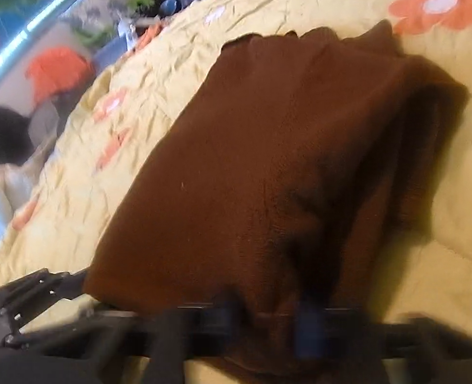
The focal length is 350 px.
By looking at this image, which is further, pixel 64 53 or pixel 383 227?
pixel 64 53

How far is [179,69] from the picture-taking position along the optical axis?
0.490 m

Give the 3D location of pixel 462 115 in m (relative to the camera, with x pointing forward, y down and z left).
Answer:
(0.162, -0.043, -0.120)

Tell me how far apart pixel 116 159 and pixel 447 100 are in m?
0.385

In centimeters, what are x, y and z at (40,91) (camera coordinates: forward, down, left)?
(137.7, -45.3, 87.6)

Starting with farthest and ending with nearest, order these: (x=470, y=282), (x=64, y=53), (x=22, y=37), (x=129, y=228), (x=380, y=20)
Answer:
(x=22, y=37) > (x=64, y=53) > (x=380, y=20) > (x=129, y=228) > (x=470, y=282)

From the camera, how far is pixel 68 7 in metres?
2.135

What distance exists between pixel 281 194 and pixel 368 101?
0.057m

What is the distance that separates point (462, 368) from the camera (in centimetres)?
5.6

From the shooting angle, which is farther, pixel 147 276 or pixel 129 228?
pixel 129 228

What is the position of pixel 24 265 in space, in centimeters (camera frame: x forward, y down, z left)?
(48.5, 11.0, 33.7)

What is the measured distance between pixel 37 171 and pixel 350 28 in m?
0.748

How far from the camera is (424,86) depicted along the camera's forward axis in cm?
14.9

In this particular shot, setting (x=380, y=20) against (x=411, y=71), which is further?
(x=380, y=20)

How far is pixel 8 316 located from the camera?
20.9 cm

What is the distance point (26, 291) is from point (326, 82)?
0.260 m

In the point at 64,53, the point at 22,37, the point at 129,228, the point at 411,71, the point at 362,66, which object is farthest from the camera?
the point at 22,37

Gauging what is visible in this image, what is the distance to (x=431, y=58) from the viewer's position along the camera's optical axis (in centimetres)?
20.1

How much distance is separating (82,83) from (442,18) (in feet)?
4.770

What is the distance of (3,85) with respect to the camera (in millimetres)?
1887

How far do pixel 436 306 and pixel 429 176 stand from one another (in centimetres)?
5.8

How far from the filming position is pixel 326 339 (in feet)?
0.266

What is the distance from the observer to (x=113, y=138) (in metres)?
0.502
